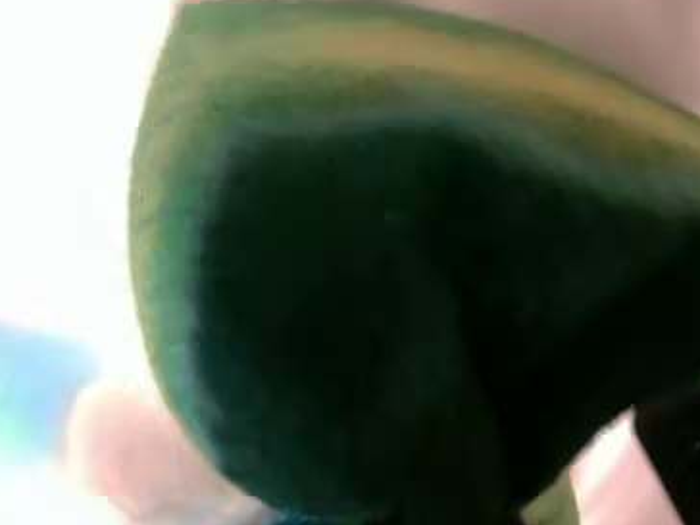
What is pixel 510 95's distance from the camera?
94mm

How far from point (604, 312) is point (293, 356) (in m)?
0.050

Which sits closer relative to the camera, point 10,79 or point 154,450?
point 10,79

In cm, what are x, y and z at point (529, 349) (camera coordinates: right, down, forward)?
(2.9, 1.4, 9.7)

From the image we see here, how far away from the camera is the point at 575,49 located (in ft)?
0.326

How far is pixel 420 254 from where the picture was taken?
0.094 metres

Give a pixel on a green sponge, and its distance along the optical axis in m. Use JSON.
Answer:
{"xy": [447, 289], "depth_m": 0.095}

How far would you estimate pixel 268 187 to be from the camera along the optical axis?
0.089m

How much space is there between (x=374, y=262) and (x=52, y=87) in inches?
1.74

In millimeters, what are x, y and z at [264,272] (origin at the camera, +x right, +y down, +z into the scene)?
(-11, 1, 90)

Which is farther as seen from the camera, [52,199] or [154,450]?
[154,450]

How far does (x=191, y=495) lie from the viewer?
0.107 meters

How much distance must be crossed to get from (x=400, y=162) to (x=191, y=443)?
0.055 metres

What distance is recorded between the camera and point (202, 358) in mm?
93

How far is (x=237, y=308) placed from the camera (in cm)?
9.0

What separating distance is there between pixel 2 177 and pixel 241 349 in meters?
0.035

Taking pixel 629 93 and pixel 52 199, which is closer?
pixel 52 199

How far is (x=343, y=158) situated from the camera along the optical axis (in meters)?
0.090
